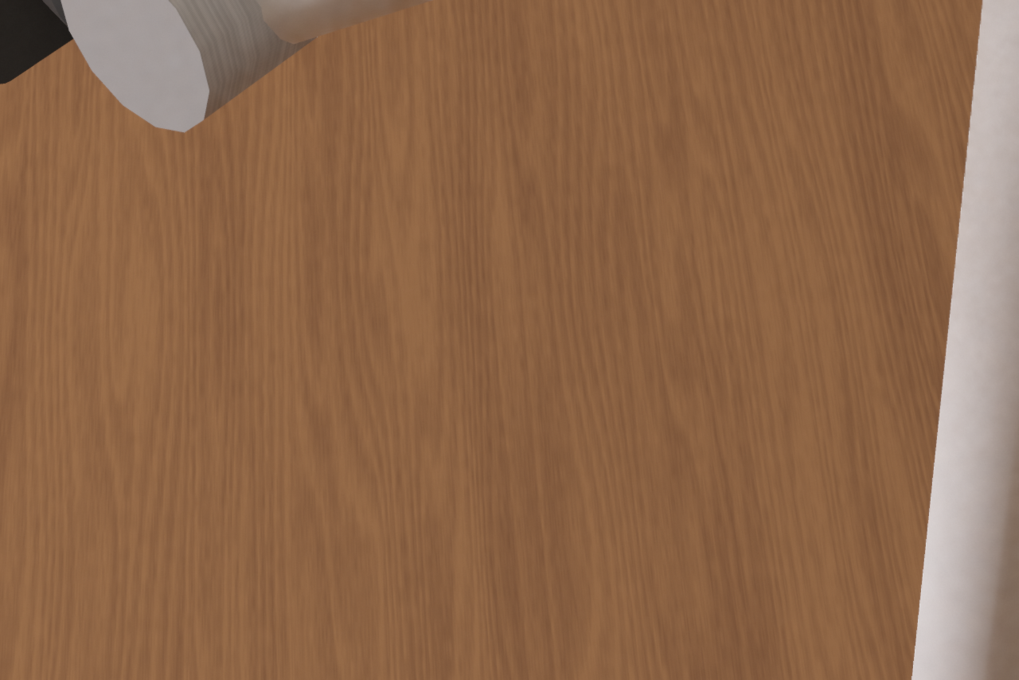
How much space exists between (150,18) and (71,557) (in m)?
0.490

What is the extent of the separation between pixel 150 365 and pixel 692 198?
24.7 centimetres

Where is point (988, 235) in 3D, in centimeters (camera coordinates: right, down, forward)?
(12.5, -2.7, 85.4)

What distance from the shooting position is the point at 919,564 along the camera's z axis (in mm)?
1276

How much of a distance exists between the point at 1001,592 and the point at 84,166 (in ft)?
1.937

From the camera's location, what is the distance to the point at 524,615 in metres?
1.256

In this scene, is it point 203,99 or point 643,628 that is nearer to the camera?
point 203,99

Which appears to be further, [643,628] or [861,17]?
[861,17]

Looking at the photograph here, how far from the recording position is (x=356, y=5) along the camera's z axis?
81.8 centimetres

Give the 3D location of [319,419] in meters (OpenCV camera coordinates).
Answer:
(-0.077, 0.032, 1.321)

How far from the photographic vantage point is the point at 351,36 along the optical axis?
4.840 ft

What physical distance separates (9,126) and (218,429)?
0.661 ft

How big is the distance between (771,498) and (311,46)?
12.76 inches

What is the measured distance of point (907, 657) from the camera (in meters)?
1.245

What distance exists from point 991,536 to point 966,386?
0.184 feet

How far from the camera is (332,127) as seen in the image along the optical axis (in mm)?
1435

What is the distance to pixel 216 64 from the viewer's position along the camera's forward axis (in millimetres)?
815

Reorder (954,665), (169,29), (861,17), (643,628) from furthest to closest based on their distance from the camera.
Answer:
(861,17)
(643,628)
(954,665)
(169,29)

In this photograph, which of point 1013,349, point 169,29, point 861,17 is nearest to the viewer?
point 169,29

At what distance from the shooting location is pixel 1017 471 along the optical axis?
910 millimetres

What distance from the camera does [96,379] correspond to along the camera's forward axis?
133.3cm

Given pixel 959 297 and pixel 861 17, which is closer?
pixel 959 297

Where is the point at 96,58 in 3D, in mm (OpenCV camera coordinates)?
(-107, -73, 846)
